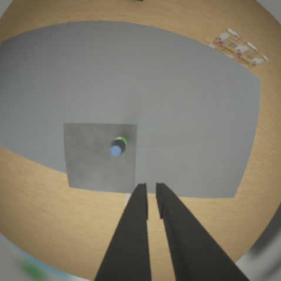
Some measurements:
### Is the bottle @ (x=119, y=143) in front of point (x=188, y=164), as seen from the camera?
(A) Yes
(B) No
A

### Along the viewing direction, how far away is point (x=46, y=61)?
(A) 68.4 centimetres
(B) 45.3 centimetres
B

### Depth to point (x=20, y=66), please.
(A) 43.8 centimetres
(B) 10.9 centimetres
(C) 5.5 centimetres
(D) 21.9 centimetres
A

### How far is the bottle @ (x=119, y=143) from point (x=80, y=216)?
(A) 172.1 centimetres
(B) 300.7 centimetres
A

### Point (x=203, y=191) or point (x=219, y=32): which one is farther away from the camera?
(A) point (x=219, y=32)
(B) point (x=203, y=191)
A

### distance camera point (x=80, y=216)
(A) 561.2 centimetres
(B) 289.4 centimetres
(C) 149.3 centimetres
C

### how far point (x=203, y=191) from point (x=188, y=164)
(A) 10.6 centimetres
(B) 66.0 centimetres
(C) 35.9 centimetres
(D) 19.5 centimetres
D

